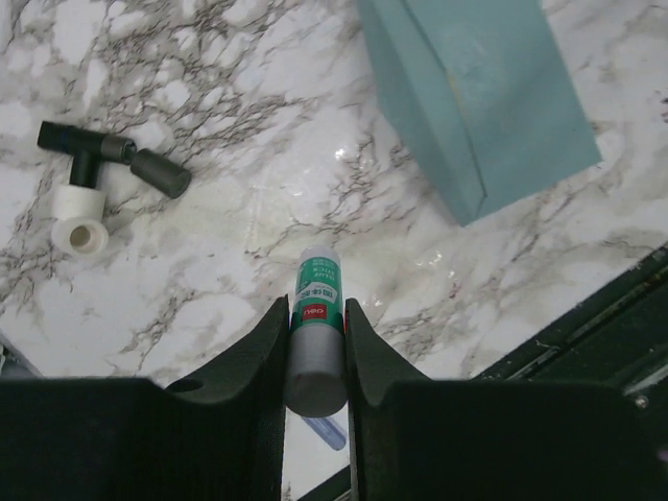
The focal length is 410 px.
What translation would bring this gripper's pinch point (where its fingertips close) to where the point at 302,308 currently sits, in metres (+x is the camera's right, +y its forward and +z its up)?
(-0.005, -0.010, 0.001)

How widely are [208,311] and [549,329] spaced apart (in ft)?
1.01

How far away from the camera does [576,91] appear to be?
0.32 meters

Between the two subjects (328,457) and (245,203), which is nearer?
(328,457)

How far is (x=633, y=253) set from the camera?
338mm

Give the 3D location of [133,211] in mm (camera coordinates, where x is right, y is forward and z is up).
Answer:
(-184, 365, 40)

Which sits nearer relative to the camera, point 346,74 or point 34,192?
point 346,74

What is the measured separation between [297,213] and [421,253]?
0.11m

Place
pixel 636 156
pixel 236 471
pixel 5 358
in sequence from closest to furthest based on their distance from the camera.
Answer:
pixel 236 471
pixel 636 156
pixel 5 358

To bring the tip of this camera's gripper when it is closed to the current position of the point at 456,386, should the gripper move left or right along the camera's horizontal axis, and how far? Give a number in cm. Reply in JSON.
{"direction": "right", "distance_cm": 1.6}

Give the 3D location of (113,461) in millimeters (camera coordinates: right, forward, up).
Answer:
(-16, 29, -15)

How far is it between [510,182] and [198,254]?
276 millimetres

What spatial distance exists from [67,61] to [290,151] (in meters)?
0.21

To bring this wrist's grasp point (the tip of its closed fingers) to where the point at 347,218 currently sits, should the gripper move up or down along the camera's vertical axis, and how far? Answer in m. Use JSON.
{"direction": "up", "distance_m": 0.050}

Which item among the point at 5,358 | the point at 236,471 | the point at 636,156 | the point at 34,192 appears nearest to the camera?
the point at 236,471

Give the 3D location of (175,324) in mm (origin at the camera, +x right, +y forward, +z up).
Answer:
(-152, 383, -64)

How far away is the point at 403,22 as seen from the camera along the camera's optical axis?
12.50 inches

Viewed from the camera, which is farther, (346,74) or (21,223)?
(21,223)

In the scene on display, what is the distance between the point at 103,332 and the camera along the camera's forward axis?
0.39 m

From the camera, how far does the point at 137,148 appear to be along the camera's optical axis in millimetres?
354

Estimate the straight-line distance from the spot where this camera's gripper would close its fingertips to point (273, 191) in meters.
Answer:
0.22

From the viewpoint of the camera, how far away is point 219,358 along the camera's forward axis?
0.09m

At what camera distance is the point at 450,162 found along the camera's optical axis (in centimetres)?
33.4

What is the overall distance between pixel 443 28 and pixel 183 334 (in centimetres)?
34.6

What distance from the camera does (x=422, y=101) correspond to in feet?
1.08

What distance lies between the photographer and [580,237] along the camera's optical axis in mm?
339

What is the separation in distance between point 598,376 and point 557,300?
8.3 centimetres
